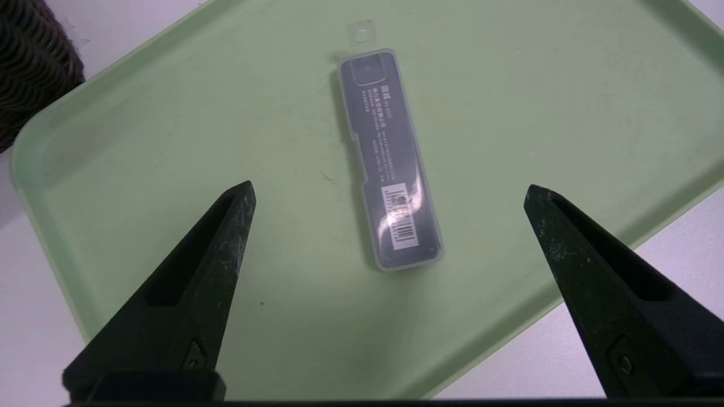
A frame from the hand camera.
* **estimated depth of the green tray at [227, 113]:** 230 millimetres.
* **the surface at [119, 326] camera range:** 69 millimetres.
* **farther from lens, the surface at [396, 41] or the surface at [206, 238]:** The surface at [396, 41].
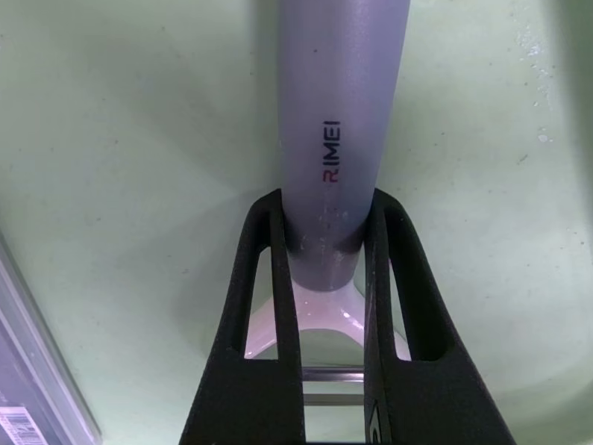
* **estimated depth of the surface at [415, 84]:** 102 millimetres.
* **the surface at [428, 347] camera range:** 111 millimetres.
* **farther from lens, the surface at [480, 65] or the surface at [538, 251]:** The surface at [538, 251].
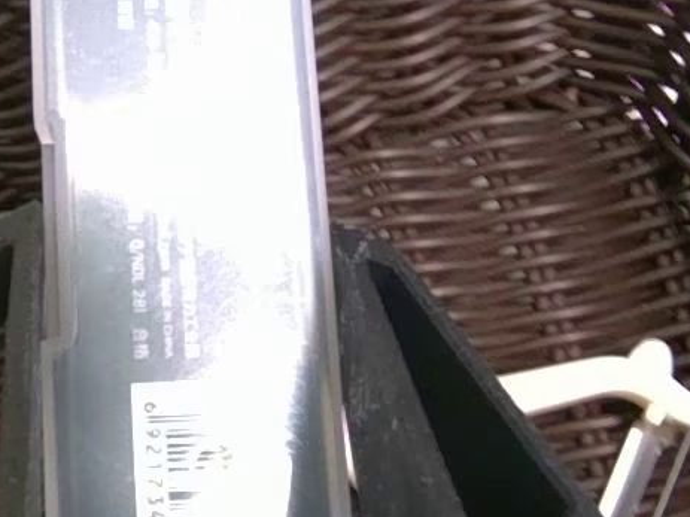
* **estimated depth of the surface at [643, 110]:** 229 millimetres.
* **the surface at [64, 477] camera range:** 145 millimetres.
